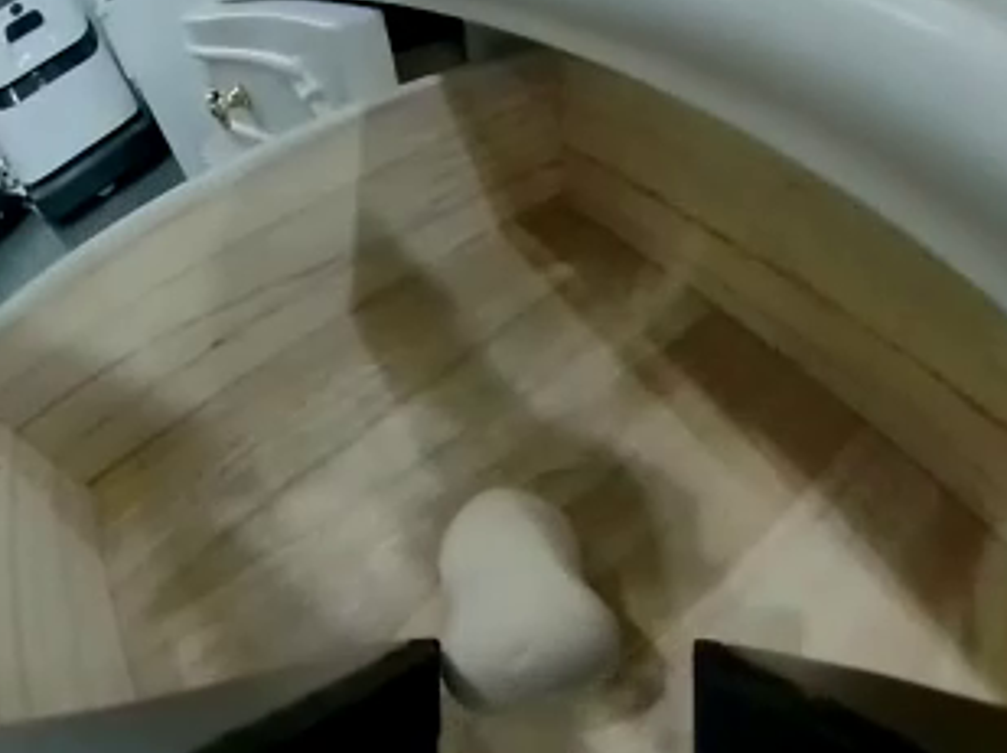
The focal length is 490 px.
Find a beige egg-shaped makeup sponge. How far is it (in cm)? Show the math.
Location: (523, 598)
Edges: (492, 491), (546, 696)
Size in pixels = sqrt((546 - 492)^2 + (696 - 491)^2) = 212 px
Physical size: about 4.8 cm
Distance from the camera = focal length * physical size / size in pixels = 490 * 4.8 / 212 = 11.1 cm
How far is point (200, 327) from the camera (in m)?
0.15
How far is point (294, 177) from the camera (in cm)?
14.4
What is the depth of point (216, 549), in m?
0.14
